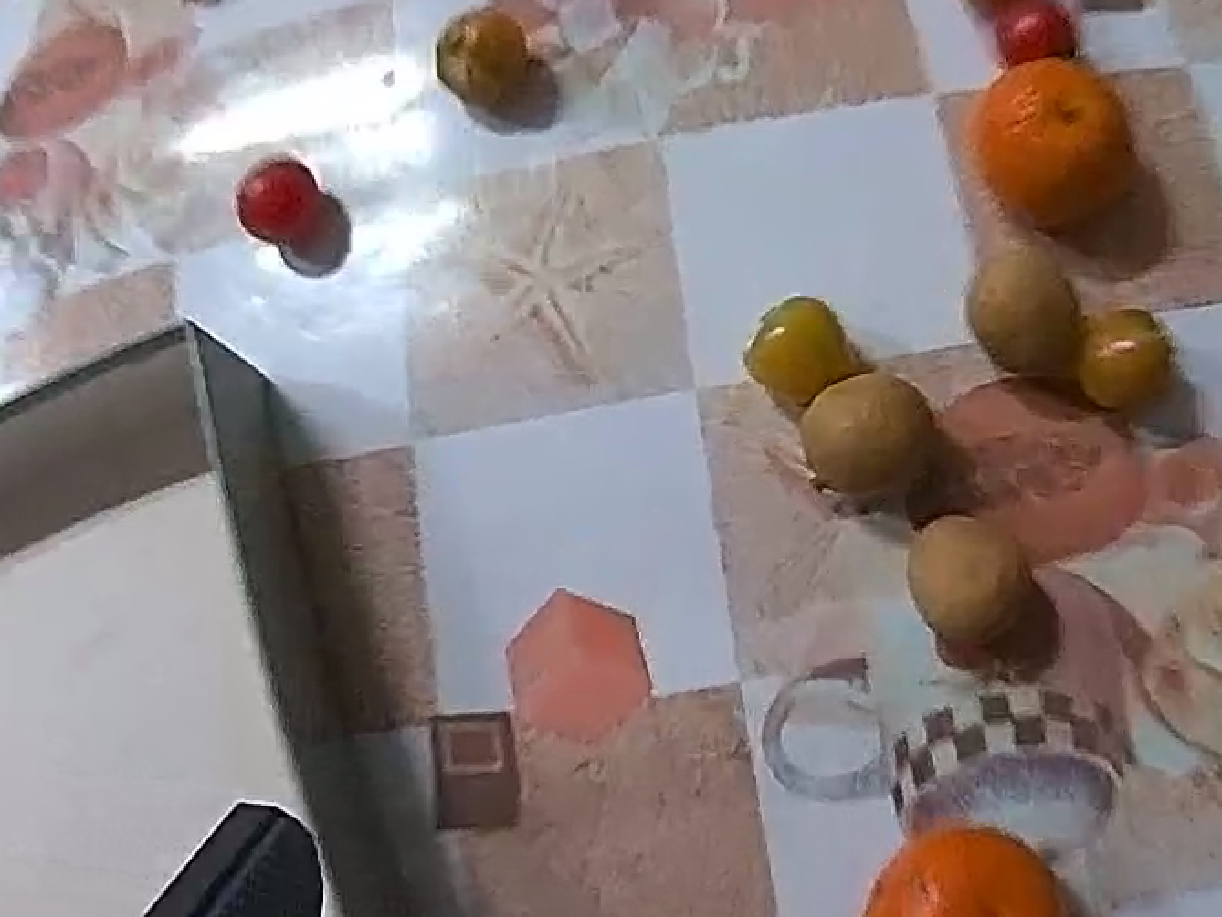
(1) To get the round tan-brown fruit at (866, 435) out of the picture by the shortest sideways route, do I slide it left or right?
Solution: Right.
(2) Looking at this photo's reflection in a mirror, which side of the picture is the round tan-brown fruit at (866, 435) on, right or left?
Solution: Left.
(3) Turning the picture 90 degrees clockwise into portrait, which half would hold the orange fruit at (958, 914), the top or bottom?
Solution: Bottom.
